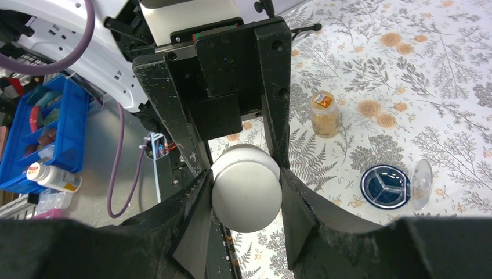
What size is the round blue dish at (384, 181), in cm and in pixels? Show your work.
True size ≈ 7.2 cm
Edges: (361, 187), (409, 187)
Size in the image = 409 − 361 = 48 px
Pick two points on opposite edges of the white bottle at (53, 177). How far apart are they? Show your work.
True size ≈ 5.0 cm
Edges: (51, 187), (57, 167)
Size in the image = √((57 − 51)² + (187 − 167)²) = 21 px
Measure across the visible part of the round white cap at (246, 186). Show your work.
True size ≈ 4.0 cm
Edges: (246, 160), (246, 232)
Size in the image = 232 − 160 = 72 px
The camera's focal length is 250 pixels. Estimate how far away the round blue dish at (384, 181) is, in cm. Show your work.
Distance = focal length × true size ÷ size in the image = 250 × 7.2 ÷ 48 = 37.5 cm
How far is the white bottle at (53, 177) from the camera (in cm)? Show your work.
Distance = focal length × true size ÷ size in the image = 250 × 5.0 ÷ 21 = 59.5 cm
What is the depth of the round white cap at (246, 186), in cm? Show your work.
Distance = focal length × true size ÷ size in the image = 250 × 4.0 ÷ 72 = 13.9 cm
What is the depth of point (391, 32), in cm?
54.8
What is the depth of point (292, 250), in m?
0.108
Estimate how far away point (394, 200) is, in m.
0.396
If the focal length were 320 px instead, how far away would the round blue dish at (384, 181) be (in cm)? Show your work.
Distance = focal length × true size ÷ size in the image = 320 × 7.2 ÷ 48 = 48.0 cm
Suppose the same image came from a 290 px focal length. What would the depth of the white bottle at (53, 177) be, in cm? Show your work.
Distance = focal length × true size ÷ size in the image = 290 × 5.0 ÷ 21 = 69.0 cm
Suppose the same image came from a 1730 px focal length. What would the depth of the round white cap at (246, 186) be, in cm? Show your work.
Distance = focal length × true size ÷ size in the image = 1730 × 4.0 ÷ 72 = 96.1 cm
